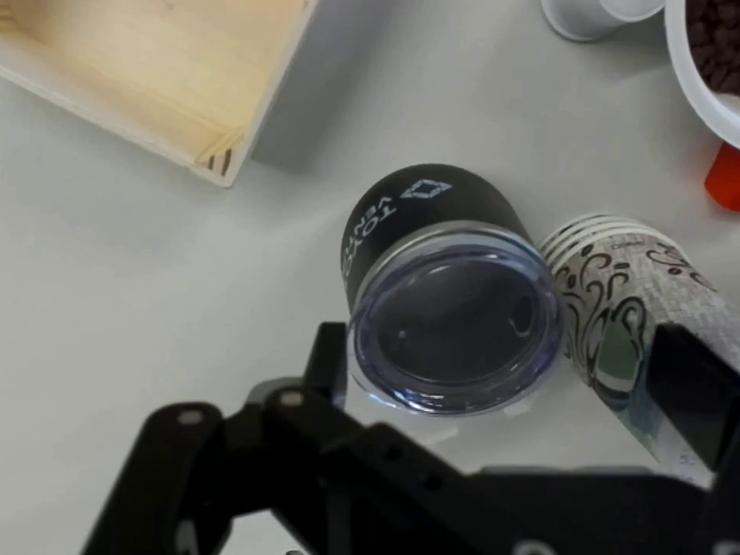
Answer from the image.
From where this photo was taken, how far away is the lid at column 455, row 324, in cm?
Its depth is about 20.8 cm.
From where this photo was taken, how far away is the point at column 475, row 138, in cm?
Approximately 29.4 cm.
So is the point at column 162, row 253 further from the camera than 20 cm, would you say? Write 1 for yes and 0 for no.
1
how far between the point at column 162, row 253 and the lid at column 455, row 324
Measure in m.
About 0.181 m apart.
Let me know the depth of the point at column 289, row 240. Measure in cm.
Around 31.2 cm.
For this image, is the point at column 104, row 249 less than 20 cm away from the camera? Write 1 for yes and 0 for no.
0
